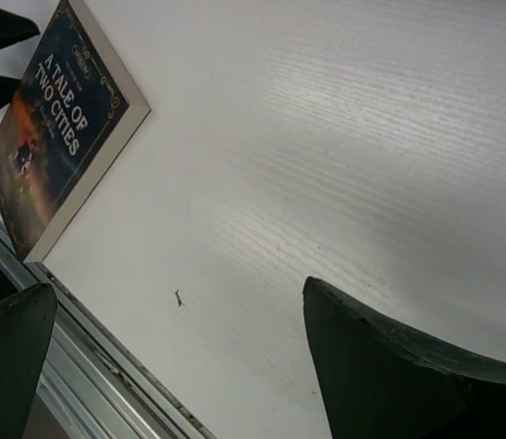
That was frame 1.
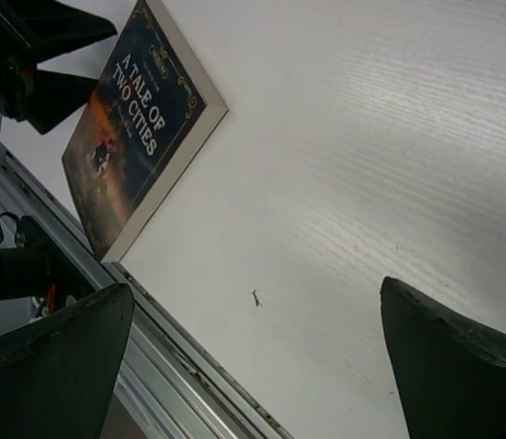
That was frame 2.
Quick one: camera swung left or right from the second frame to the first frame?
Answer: right
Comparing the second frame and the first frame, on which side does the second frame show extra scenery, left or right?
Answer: left
